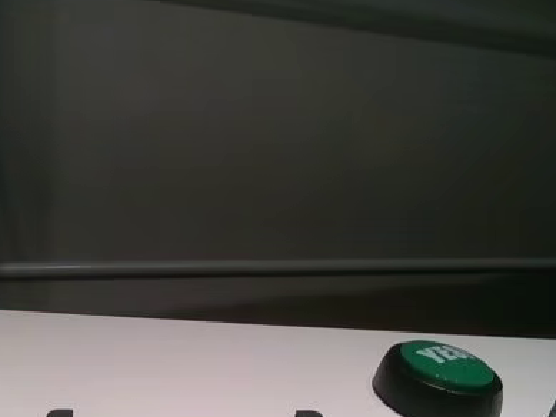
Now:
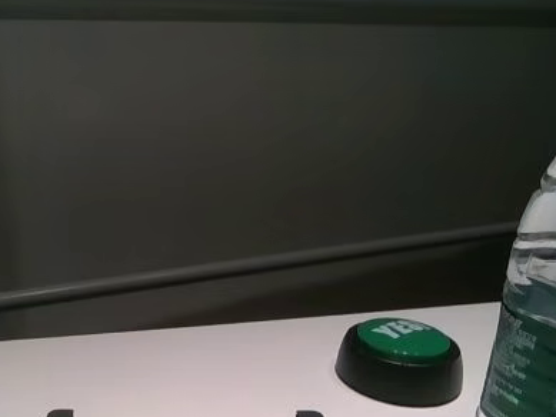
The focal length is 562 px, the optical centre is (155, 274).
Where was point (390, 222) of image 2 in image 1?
[424, 242]
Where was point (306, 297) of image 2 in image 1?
[329, 306]
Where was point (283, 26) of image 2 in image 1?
[347, 32]
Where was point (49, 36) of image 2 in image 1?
[113, 12]
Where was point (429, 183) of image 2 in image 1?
[468, 209]
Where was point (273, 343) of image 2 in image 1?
[310, 350]
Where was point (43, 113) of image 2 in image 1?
[97, 89]
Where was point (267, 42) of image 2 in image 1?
[329, 46]
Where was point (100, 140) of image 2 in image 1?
[149, 123]
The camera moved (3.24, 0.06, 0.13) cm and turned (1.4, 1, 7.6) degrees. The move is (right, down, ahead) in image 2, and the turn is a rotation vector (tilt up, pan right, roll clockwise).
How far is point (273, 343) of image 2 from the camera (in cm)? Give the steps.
Same point in image 1: (310, 350)
Lens distortion: small
Corrected for the turn = (310, 350) rotated by (-1.4, -1, -7.6) degrees = (310, 343)
Parallax in x = 310 - 273 = 37 px
Pixels from centre = 310 - 155 = 155 px
Depth = (focal length · move right - pixels from centre · move ahead) / parallax = (562 · 3.24 - 155 · 0.13) / 37 = (1820.88 - 20.15) / 37 = 1800.73 / 37 = 48.7 cm
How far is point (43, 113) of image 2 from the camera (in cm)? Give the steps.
Same point in image 1: (97, 89)
Lens distortion: small
Corrected for the turn = (97, 89) rotated by (-1.4, -1, -7.6) degrees = (65, 114)
Parallax in x = 65 - 43 = 22 px
Pixels from centre = 65 - 155 = -90 px
Depth = (focal length · move right - pixels from centre · move ahead) / parallax = (562 · 3.24 - (-90) · 0.13) / 22 = (1820.88 - (-11.7)) / 22 = 1832.58 / 22 = 83.3 cm
